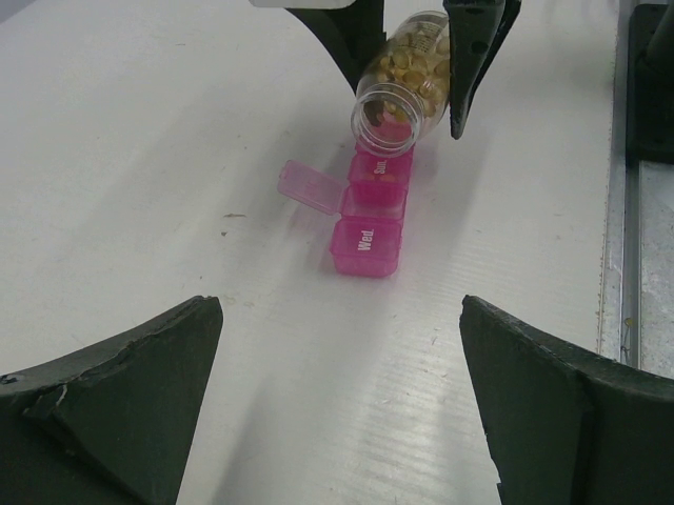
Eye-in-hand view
> What is the true 3D distance from the spot at (76,480) to the spot at (394,96)?
194 millimeters
> Is the spot at (577,402) less than 140 millimeters from the camera? Yes or no?
Yes
> Depth reading at the spot at (555,352)?
92 millimeters
> Depth estimate for the spot at (514,428), please.
102 millimeters
> Which is nearest the camera out of the spot at (76,480) and the spot at (394,96)?
The spot at (76,480)
> From where this photo was taken, how far away is the spot at (243,114)?
354 millimeters
